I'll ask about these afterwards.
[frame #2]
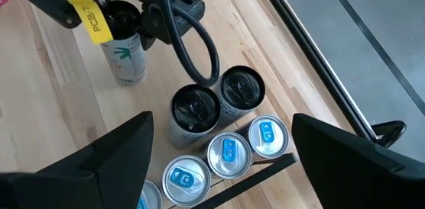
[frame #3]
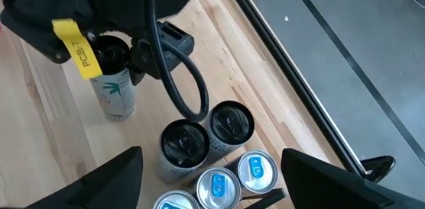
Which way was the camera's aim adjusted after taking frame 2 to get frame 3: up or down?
up

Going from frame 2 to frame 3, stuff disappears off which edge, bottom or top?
bottom

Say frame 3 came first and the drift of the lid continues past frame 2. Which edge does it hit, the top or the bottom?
the top

